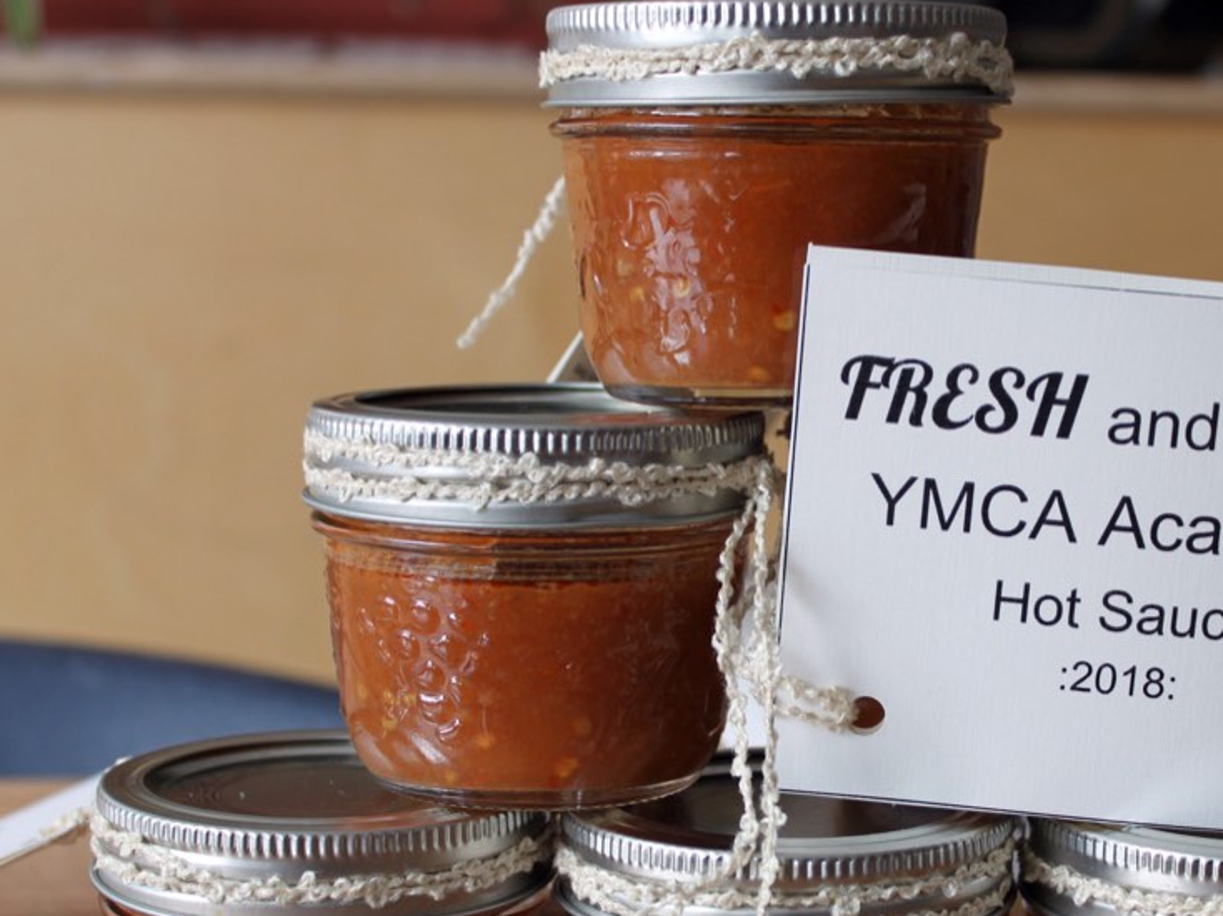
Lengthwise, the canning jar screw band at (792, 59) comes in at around 0.08 m.
